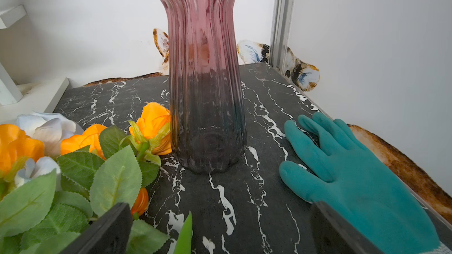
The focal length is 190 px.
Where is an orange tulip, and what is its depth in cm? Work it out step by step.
Position in the image: (79, 141)
Edge pixels: (63, 140), (99, 141)
Size in the image = sqrt((99 - 63)^2 + (141 - 140)^2) = 36 px
True size: about 4.1 cm
Depth = focal length * true size / size in the image = 190 * 4.1 / 36 = 21.6 cm
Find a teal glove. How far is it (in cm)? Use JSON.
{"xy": [356, 184], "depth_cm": 20.7}
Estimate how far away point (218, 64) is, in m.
0.183
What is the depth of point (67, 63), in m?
0.445
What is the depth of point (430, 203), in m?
0.247
